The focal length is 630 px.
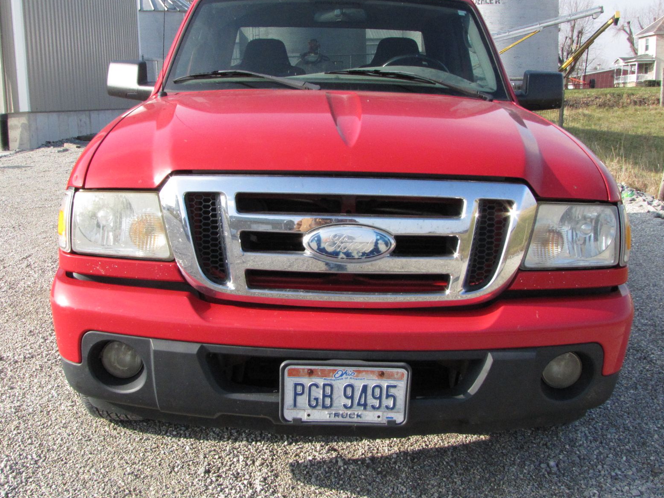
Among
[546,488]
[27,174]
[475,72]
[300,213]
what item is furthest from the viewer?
[27,174]

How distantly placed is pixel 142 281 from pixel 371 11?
6.69ft

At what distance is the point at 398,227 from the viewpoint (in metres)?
1.79

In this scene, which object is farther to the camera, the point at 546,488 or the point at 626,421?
the point at 626,421

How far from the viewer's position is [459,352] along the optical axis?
1.78m

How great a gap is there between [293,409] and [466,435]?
2.96 ft

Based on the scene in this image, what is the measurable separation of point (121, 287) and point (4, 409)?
1077 mm

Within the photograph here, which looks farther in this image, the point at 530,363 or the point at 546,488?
the point at 546,488

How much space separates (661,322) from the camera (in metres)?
3.63

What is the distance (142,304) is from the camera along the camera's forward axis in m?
1.79

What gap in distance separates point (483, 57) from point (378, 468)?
207 cm

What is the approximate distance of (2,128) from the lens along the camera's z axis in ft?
38.5

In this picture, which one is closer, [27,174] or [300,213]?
[300,213]

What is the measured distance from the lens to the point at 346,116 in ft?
6.92

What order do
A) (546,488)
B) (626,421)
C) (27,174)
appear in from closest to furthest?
1. (546,488)
2. (626,421)
3. (27,174)

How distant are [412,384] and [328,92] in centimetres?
126

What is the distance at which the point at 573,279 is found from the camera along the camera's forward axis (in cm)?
191

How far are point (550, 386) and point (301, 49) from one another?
1.99 metres

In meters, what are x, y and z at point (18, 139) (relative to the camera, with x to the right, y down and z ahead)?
(-5.99, -2.09, 11.90)

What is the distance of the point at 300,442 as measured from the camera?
2.37 meters

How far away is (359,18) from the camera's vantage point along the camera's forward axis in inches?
126

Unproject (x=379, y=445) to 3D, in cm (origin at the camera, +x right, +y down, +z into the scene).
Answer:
(18, 73, 235)

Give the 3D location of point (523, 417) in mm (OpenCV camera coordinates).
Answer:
(574, 505, 1890)
